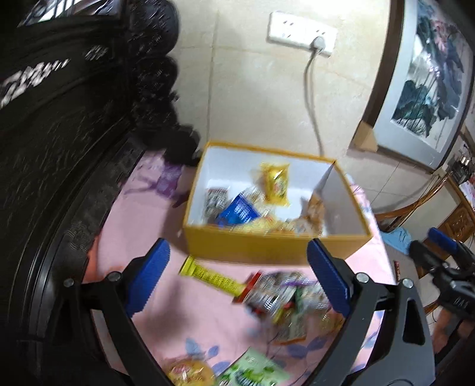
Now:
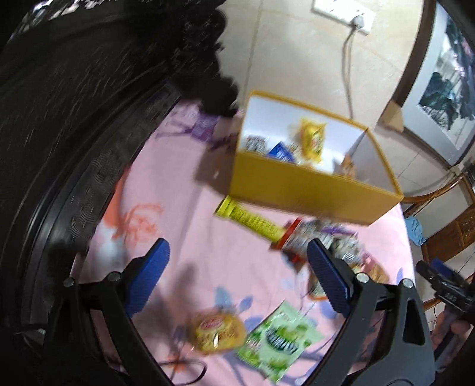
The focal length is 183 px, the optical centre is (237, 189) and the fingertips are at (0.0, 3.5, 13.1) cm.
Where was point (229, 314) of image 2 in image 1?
[198, 361]
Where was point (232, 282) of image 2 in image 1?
[199, 333]
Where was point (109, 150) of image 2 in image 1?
[79, 220]
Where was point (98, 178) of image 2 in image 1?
[73, 245]
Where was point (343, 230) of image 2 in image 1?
[303, 282]
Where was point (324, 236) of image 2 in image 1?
[285, 289]
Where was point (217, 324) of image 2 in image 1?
[186, 370]
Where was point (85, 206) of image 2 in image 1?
[67, 272]
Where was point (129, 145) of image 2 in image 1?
[97, 212]
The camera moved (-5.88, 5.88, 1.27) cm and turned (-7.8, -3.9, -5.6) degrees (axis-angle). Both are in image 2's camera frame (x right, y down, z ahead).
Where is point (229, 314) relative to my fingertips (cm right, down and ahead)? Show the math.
In image 1: (198, 361)
Lens distortion: too large to triangulate
Depth ≈ 19.1 cm
Right of the camera ≈ -1.0 cm
Down from the camera ≈ 15.9 cm
Offset = (right, down, depth) - fingertips = (-1.0, 15.9, 19.1) - (0.0, 3.5, 13.1) = (-1.0, 12.4, 6.0) cm
Between the fingers? no
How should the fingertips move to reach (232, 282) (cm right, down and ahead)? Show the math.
In image 1: (199, 333)
Lens distortion: too large to triangulate
Depth ≈ 24.3 cm
Right of the camera ≈ -0.7 cm
Down from the camera ≈ 13.8 cm
Offset = (right, down, depth) - fingertips = (-0.7, 13.8, 24.3) - (0.0, 3.5, 13.1) = (-0.7, 10.3, 11.2) cm
Between the fingers? no
